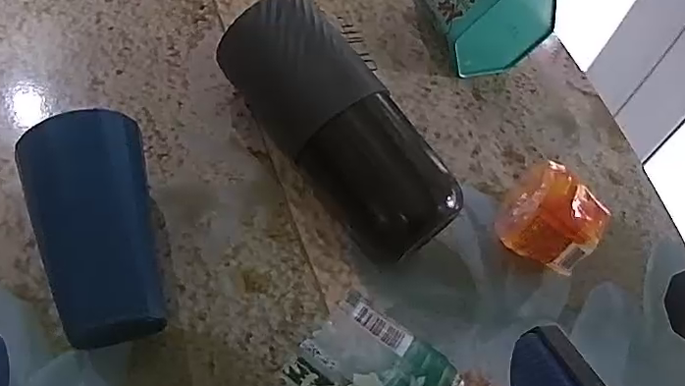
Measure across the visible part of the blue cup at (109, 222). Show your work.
True span ≈ 6.2 cm
Opposite edges: (37, 242), (150, 212)
Apparent span = √((150 - 37)² + (242 - 212)²) = 117 px
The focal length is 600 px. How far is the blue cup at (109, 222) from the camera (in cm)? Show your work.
Distance from the camera = focal length · true span / apparent span = 600 · 6.2 / 117 = 31.8 cm
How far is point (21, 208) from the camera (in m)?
0.356
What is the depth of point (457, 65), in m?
0.464
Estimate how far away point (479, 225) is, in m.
0.402
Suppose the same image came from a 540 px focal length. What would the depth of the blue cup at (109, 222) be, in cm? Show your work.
Distance from the camera = focal length · true span / apparent span = 540 · 6.2 / 117 = 28.6 cm
